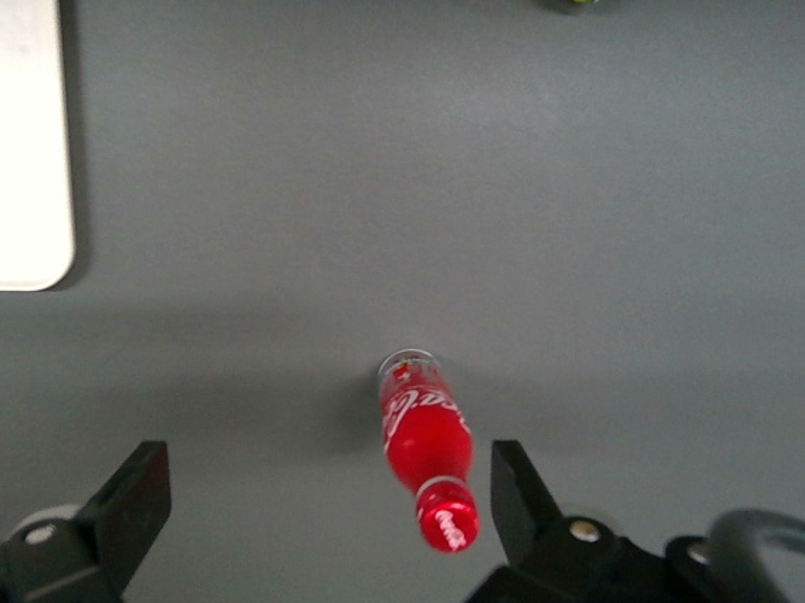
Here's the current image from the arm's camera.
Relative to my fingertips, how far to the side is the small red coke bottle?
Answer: The left/right gap between the gripper fingers and the small red coke bottle measures 0.046m to the right.
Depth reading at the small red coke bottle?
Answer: The scene depth at the small red coke bottle is 0.300m.
